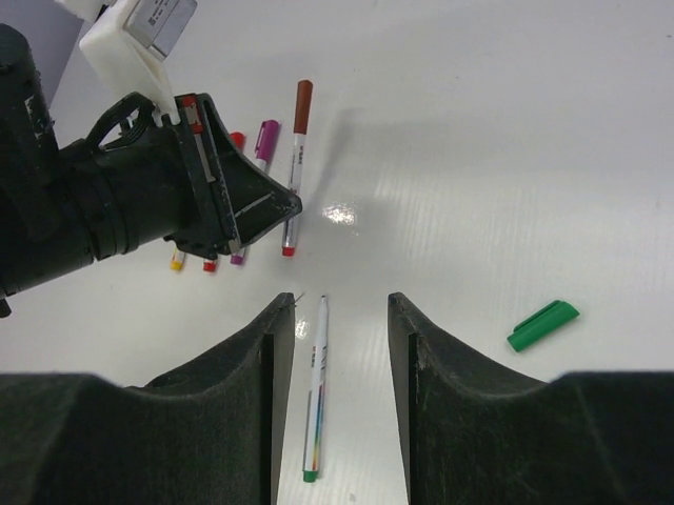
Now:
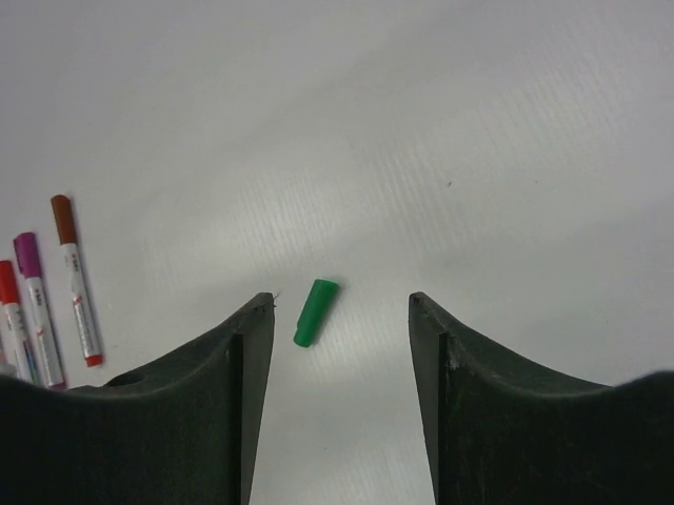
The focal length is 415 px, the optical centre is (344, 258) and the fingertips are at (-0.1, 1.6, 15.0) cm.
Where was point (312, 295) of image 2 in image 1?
[548, 311]
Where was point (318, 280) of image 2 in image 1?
[561, 301]
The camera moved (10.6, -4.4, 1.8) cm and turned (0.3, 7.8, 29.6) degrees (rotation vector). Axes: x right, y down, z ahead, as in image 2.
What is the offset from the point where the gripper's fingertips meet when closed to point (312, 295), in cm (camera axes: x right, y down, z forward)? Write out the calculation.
In image 1: (548, 311)
Lens distortion: small
Without the rotation = (548, 311) rotated by (-0.3, -7.8, -29.6) degrees = (484, 222)
Disparity in x = 484 - 312 = 172 px
Pixels from centre = 484 - 344 = 140 px
Depth = (focal length * move right - pixels from centre * move ahead) / disparity = (415 * 10.6 - 140 * 1.8) / 172 = (4399 - 252) / 172 = 4147 / 172 = 24.1 cm
Right of the camera = (x - centre x) * depth / focal length = (312 - 344) * 24.1 / 415 = -1.9 cm
Down from the camera = (y - centre y) * depth / focal length = (295 - 258) * 24.1 / 415 = 2.1 cm
Offset = (right, down, depth) - fingertips = (-1.9, 2.1, 24.1) - (-0.1, 1.6, 15.0) = (-1.8, 0.5, 9.1) cm
If I closed now, would that point be between the fingertips? no
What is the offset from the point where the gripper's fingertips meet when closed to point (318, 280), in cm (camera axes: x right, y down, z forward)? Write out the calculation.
In image 1: (561, 301)
Lens distortion: small
Without the rotation = (561, 301) rotated by (-0.3, -7.8, -29.6) degrees = (490, 208)
Disparity in x = 490 - 318 = 172 px
Pixels from centre = 490 - 344 = 146 px
Depth = (focal length * move right - pixels from centre * move ahead) / disparity = (415 * 10.6 - 146 * 1.8) / 172 = (4399 - 262.8) / 172 = 4136.2 / 172 = 24.0 cm
Right of the camera = (x - centre x) * depth / focal length = (318 - 344) * 24.0 / 415 = -1.5 cm
Down from the camera = (y - centre y) * depth / focal length = (280 - 258) * 24.0 / 415 = 1.3 cm
Offset = (right, down, depth) - fingertips = (-1.5, 1.3, 24.0) - (-0.1, 1.6, 15.0) = (-1.4, -0.3, 9.0) cm
If I closed now, would that point be between the fingertips? no
